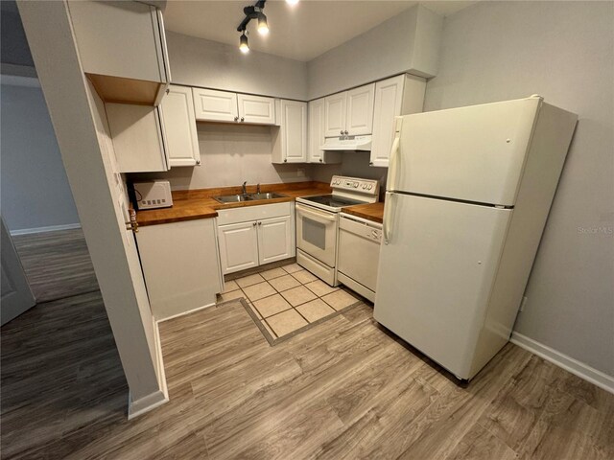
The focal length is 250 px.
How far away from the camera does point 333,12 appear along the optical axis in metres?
1.95

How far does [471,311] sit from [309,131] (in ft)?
8.67

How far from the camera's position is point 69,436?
50.0 inches

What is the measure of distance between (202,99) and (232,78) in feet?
1.31

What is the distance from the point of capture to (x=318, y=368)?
5.50 ft

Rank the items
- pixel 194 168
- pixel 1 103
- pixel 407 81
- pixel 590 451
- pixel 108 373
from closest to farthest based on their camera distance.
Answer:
pixel 590 451 → pixel 108 373 → pixel 407 81 → pixel 194 168 → pixel 1 103

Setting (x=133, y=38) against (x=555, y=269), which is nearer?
(x=133, y=38)

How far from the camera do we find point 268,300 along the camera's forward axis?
7.98 feet

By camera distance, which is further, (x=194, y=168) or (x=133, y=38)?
(x=194, y=168)

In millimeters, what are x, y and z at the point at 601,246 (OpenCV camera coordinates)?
(1763, 101, 1487)

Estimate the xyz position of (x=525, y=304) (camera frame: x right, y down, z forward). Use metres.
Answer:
(1.61, 0.55, 1.83)

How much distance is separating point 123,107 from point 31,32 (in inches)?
44.2

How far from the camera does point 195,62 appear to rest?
240 cm

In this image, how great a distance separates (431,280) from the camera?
1.56 m

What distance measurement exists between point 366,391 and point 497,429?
68 centimetres

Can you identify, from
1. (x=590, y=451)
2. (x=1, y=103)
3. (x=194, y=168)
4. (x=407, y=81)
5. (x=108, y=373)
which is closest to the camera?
(x=590, y=451)

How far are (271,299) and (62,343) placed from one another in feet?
5.36

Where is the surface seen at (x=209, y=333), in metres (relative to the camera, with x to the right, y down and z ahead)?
(-0.78, 0.83, 2.00)

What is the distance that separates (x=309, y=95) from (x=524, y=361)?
3.28m

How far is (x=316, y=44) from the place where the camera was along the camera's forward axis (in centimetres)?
253

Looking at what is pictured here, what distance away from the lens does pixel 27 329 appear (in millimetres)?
2070

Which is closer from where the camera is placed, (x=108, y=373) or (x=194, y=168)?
(x=108, y=373)

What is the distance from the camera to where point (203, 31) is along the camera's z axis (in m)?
2.26
